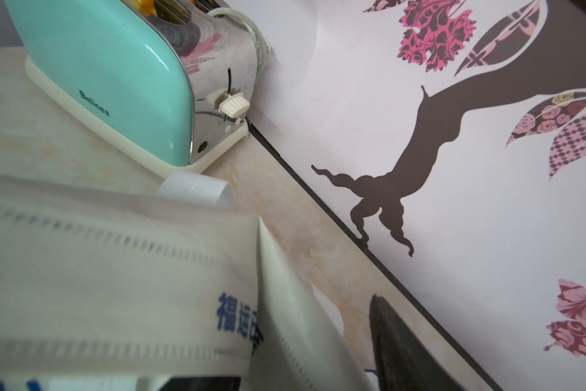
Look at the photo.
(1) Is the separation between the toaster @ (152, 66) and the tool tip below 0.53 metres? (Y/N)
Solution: Y
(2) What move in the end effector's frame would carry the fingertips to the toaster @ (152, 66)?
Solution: left 0.161 metres; up 0.088 metres; forward 0.189 metres
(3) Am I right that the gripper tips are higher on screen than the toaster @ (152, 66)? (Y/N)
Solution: N
